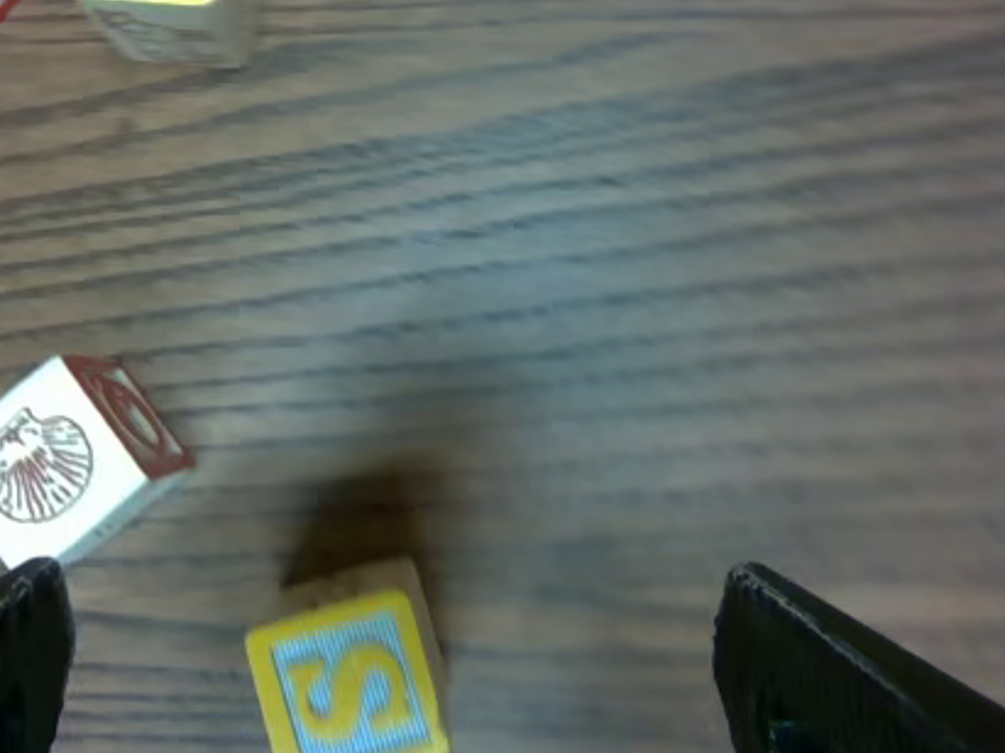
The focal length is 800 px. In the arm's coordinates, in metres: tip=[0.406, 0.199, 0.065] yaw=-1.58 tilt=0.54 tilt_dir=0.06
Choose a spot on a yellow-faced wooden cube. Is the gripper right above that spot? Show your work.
Yellow-faced wooden cube: at (343, 658)
Where the gripper would land: (403, 518)
Offset right in the picture ≈ -0.009 m
Offset up in the picture ≈ -0.019 m
Picture right, in the arm's axes = (cos(yaw), sin(yaw)) = (cos(-1.58), sin(-1.58)) = (-0.009, -1.000)
Picture up, in the arm's axes = (-sin(yaw), cos(yaw)) = (1.000, -0.009)
Move = offset right × picture right + offset up × picture up = -0.009 × (-0.009, -1.000) + (-0.019) × (1.000, -0.009) = (-0.019, 0.009) m
Target = tip + move = (0.406, 0.199) + (-0.019, 0.009) = (0.387, 0.208) m
Distance to move = √((-0.019)² + 0.009²) = 0.021 m
Lined up (within 0.02 m)? 0.021 ≥ 0.02, so no
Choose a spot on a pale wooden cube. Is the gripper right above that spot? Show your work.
Pale wooden cube: at (62, 463)
Where the gripper would land: (403, 518)
Offset right in the picture ≈ -0.060 m
Offset up in the picture ≈ 0.012 m
Picture right, in the arm's axes = (cos(yaw), sin(yaw)) = (cos(-1.58), sin(-1.58)) = (-0.009, -1.000)
Picture up, in the arm's axes = (-sin(yaw), cos(yaw)) = (1.000, -0.009)
Move = offset right × picture right + offset up × picture up = -0.060 × (-0.009, -1.000) + 0.012 × (1.000, -0.009) = (0.013, 0.060) m
Target = tip + move = (0.406, 0.199) + (0.013, 0.060) = (0.419, 0.259) m
Distance to move = √(0.013² + 0.060²) = 0.061 m
Lined up (within 0.02 m)? 0.061 ≥ 0.02, so no
